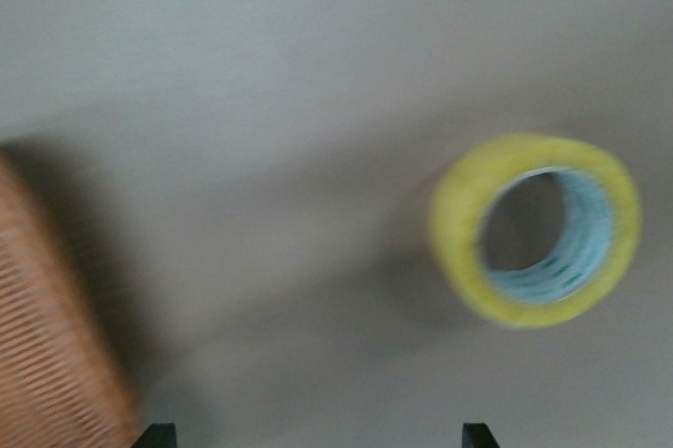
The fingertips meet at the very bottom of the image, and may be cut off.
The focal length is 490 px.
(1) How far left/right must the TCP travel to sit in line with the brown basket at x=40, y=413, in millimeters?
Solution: left: 200 millimeters
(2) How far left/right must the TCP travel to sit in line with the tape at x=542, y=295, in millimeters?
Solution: right: 127 millimeters
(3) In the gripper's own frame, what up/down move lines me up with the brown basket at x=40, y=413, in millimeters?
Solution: down: 62 millimeters
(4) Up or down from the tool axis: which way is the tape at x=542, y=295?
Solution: up
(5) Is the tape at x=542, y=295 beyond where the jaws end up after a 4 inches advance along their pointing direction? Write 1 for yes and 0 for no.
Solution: 1
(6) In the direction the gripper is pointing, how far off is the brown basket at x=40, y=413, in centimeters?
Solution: 15.5 centimeters
